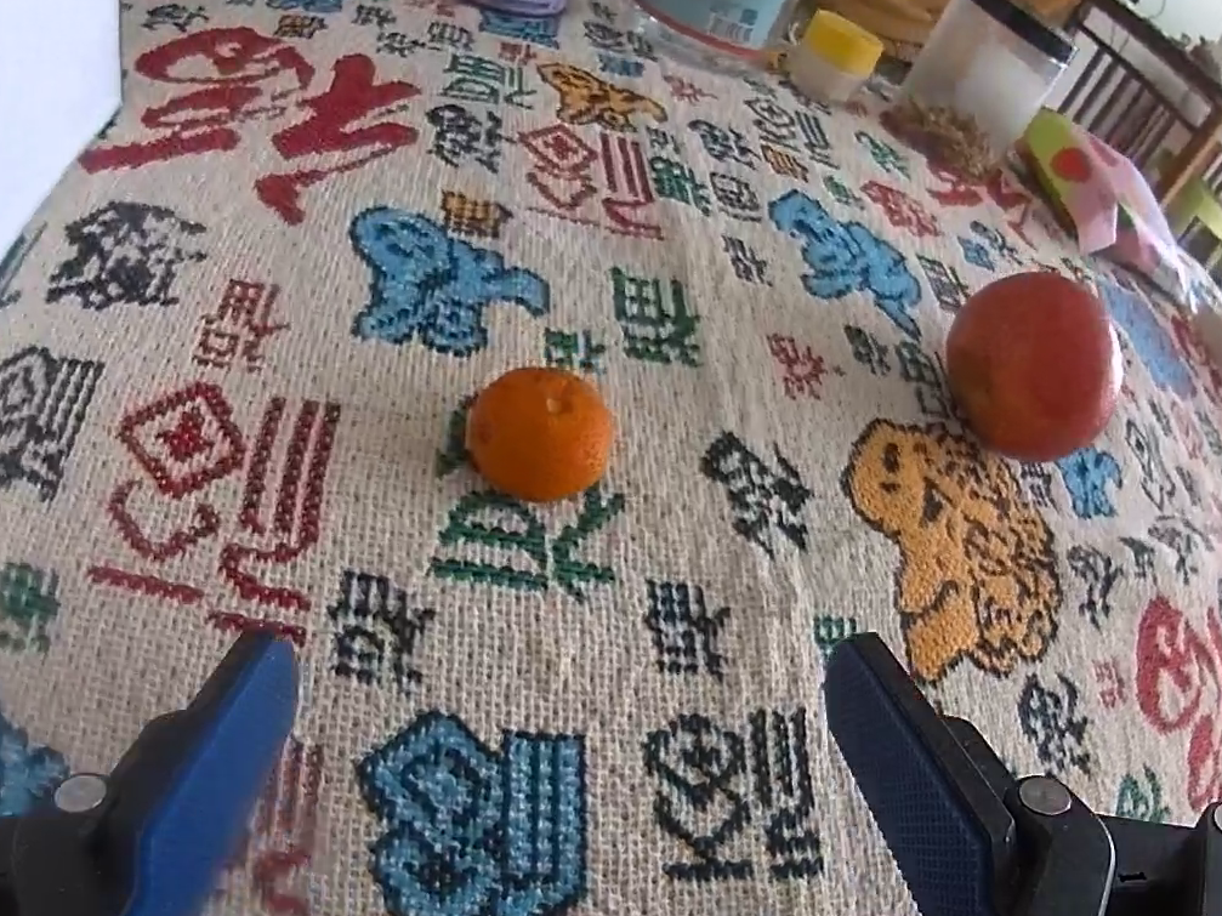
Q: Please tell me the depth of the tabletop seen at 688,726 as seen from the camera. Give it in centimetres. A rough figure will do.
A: 15 cm
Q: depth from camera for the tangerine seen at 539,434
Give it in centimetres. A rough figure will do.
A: 16 cm
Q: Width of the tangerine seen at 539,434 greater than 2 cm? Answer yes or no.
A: Yes
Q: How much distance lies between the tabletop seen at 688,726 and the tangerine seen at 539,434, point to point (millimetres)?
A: 72 mm
